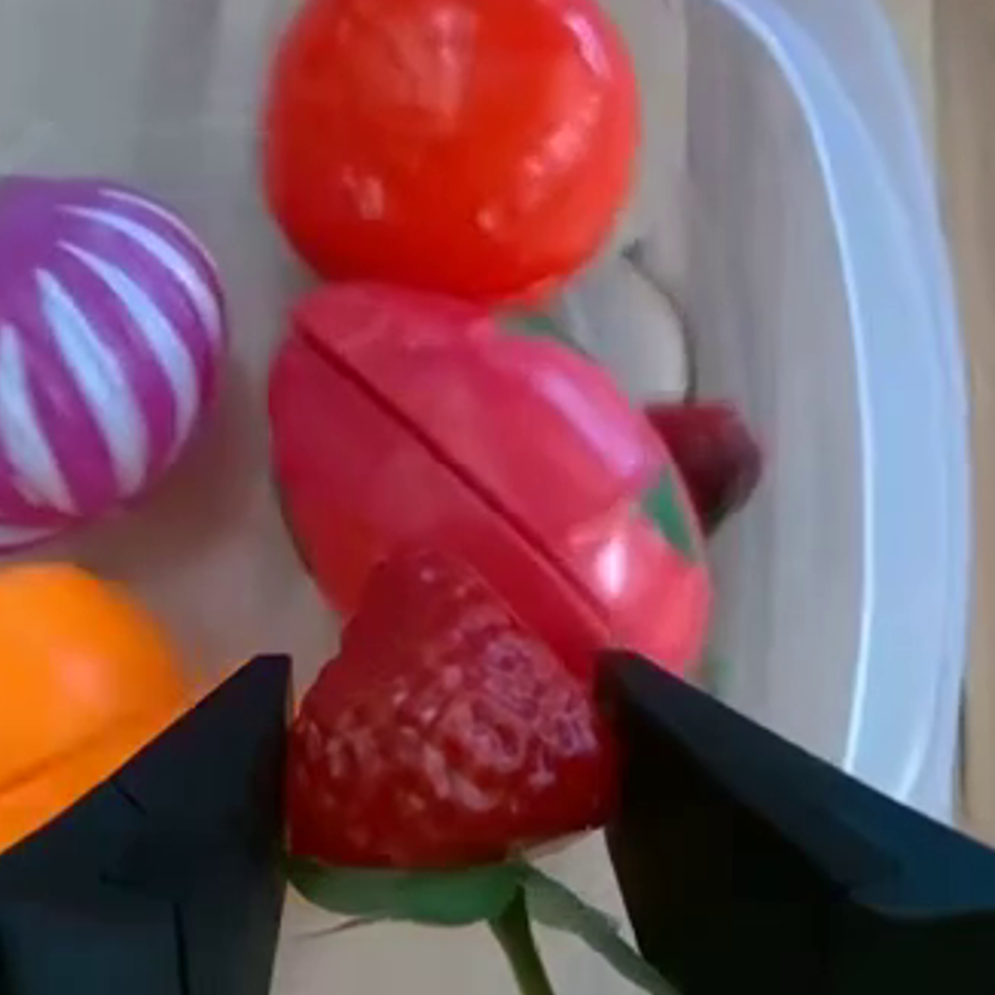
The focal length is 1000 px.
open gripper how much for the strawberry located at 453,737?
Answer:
~1.1 in
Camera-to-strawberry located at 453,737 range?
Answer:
~3.4 in
